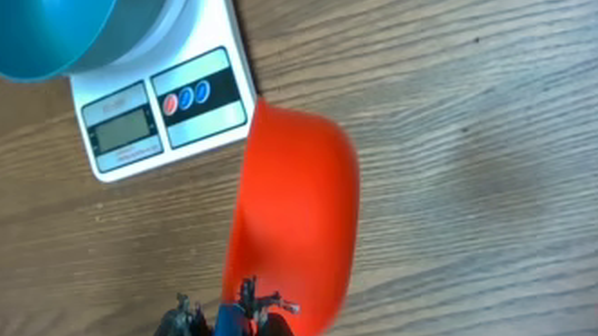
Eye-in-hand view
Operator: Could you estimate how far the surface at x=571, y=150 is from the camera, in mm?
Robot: about 320 mm
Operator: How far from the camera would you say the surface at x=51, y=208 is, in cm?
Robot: about 49.3 cm
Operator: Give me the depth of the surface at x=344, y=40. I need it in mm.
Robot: about 372 mm
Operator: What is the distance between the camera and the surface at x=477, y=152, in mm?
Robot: about 340 mm
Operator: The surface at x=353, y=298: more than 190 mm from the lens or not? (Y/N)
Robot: Y
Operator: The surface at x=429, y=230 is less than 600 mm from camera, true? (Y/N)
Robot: Y
